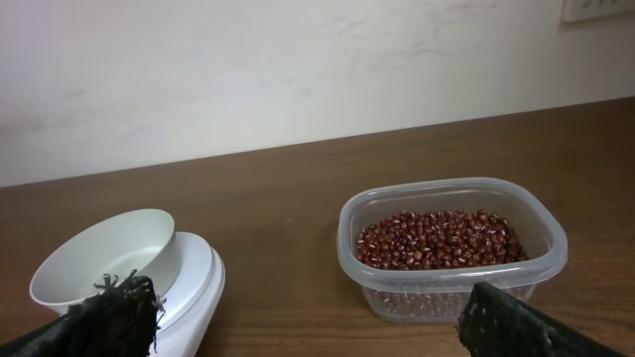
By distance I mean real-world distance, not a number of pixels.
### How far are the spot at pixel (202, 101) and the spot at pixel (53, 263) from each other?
I get 388mm.

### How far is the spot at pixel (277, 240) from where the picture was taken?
391mm.

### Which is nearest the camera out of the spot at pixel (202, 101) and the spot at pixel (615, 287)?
The spot at pixel (615, 287) is closest.

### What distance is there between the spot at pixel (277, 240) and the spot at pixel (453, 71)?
roughly 413mm

